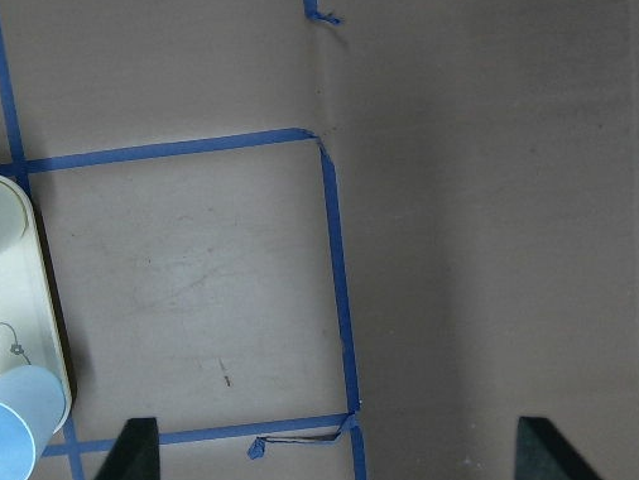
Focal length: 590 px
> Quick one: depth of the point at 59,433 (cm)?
49.4 cm.
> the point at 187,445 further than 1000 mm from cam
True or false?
False.
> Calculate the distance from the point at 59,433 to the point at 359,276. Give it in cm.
28.6 cm.
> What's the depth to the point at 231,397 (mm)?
491 mm.
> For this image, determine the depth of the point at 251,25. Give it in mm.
435 mm.
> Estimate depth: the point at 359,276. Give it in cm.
47.4 cm.
